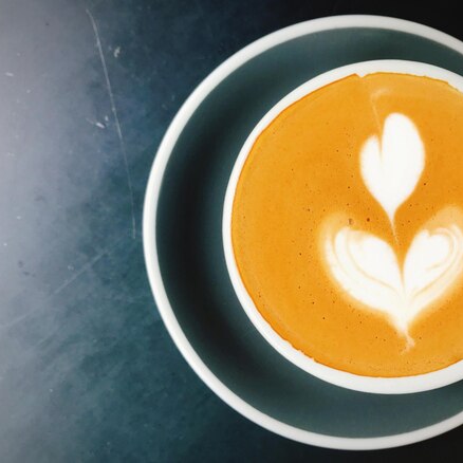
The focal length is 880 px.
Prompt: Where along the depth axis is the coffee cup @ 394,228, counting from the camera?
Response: 11.0 in

